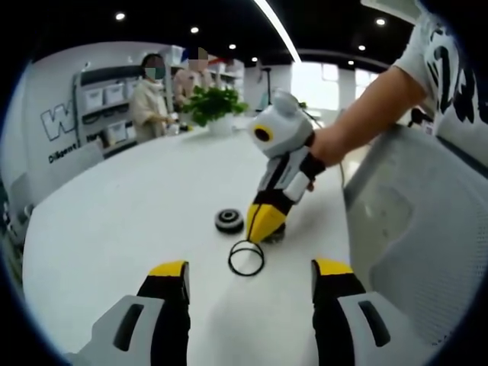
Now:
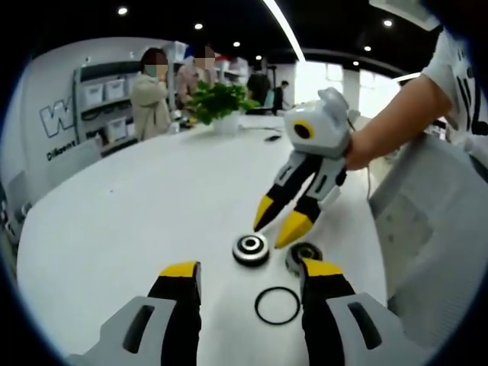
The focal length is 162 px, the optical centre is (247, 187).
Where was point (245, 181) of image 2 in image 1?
[232, 175]
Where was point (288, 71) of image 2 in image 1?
[284, 72]
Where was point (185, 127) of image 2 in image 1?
[183, 129]
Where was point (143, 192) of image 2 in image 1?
[146, 186]
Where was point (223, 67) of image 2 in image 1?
[219, 69]
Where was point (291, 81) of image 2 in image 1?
[287, 82]
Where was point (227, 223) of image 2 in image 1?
[214, 206]
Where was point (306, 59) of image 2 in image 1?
[302, 60]
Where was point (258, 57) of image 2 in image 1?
[254, 59]
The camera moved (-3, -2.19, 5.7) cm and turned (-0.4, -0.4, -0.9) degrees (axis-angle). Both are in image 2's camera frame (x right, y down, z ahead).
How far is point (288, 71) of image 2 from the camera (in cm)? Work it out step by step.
In image 1: (284, 72)
Lens distortion: too large to triangulate
Depth by eye ≈ 410.1 cm
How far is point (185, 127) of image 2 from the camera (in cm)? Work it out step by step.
In image 1: (183, 129)
Lens distortion: too large to triangulate
Depth by eye ≈ 114.5 cm
